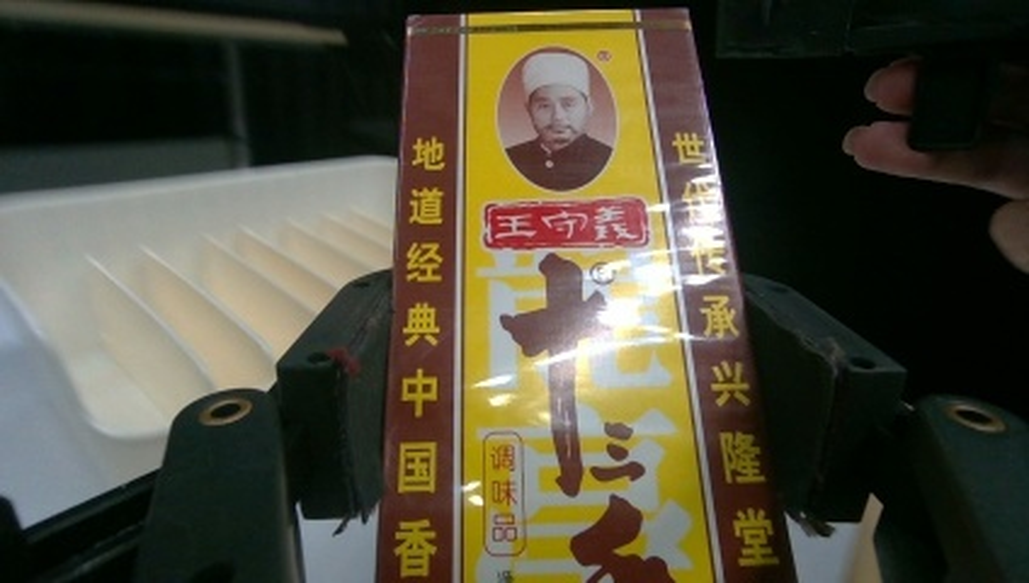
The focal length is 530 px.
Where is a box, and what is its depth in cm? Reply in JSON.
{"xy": [581, 465], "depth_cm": 7.1}
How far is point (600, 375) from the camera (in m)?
0.076
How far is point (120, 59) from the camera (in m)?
1.535
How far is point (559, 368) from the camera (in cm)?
7.6
